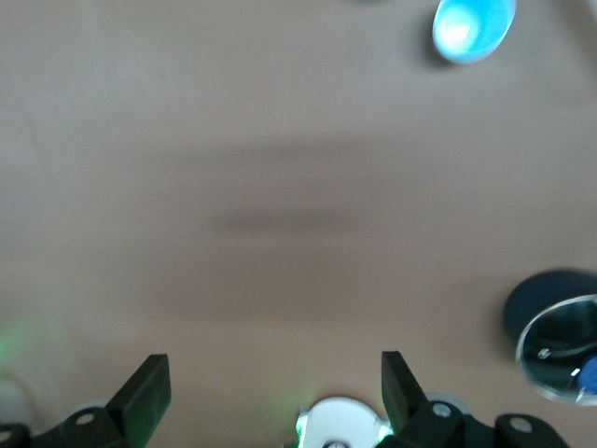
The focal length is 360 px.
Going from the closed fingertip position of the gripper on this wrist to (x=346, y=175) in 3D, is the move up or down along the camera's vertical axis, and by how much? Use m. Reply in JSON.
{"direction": "up", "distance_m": 0.135}

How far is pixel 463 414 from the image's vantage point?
103 millimetres

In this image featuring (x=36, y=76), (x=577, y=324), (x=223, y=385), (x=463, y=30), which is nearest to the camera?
(x=463, y=30)

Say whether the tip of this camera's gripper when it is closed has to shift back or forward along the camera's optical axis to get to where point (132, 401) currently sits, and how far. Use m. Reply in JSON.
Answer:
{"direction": "back", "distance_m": 0.048}

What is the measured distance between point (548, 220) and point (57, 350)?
3.311ft

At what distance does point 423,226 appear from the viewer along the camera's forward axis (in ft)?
1.77

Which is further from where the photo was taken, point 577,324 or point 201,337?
point 201,337

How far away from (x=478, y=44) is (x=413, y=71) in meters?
0.08

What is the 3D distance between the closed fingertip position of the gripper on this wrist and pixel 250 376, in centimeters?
61.6

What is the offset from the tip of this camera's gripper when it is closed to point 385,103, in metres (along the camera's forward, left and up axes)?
(0.328, -0.127, 0.227)

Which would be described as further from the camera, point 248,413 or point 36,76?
point 248,413

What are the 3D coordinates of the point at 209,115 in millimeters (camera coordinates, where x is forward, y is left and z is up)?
(552, 140, 169)

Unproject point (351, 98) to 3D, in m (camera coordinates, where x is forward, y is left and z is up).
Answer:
(0.500, -0.070, 0.176)

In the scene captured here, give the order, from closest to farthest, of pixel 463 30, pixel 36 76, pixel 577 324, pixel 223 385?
pixel 463 30 → pixel 577 324 → pixel 36 76 → pixel 223 385

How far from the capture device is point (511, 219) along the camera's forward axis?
1.674ft

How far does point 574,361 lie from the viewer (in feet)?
1.61

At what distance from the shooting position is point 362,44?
47.3 centimetres

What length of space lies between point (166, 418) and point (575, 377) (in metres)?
0.80

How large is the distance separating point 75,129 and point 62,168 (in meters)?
0.08

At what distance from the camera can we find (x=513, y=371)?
59.3 centimetres

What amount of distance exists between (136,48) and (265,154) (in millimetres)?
250

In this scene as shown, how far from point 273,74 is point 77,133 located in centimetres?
36.2

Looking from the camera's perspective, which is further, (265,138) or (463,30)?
(265,138)

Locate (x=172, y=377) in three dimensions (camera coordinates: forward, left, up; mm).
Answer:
(774, 278, -328)

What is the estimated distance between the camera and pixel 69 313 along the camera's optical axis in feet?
2.53

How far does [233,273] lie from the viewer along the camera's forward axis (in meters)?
0.64

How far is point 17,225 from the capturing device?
71.6 cm
